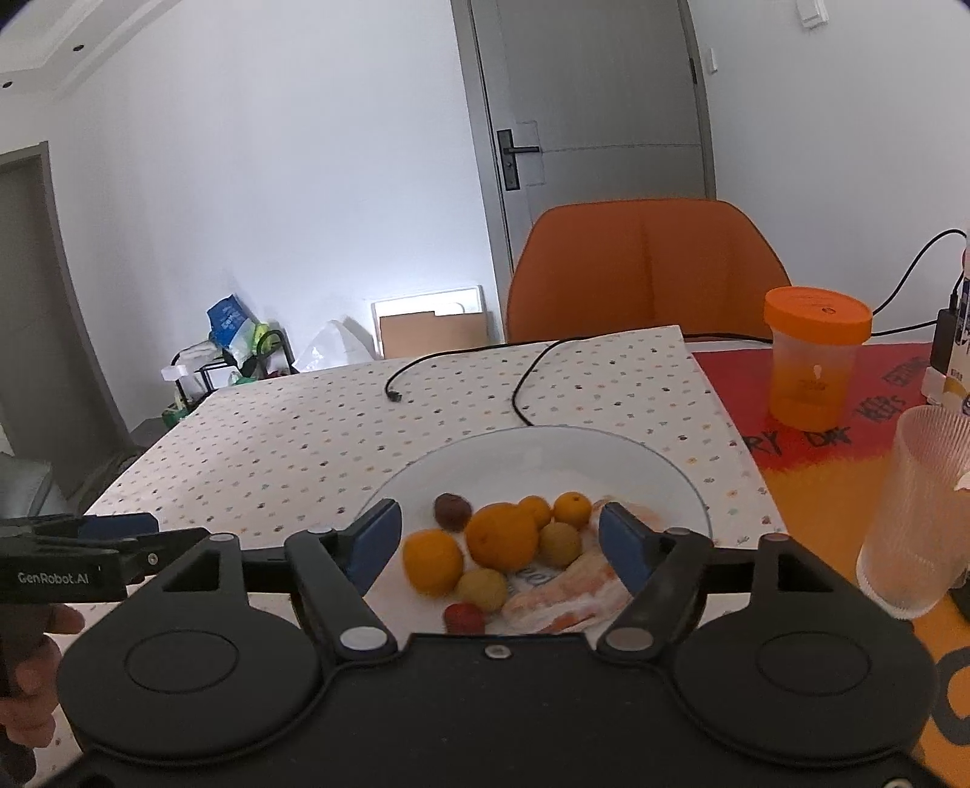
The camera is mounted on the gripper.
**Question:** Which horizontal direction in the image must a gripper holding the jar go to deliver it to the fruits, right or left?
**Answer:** Left.

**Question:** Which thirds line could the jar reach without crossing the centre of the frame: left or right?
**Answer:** Right.

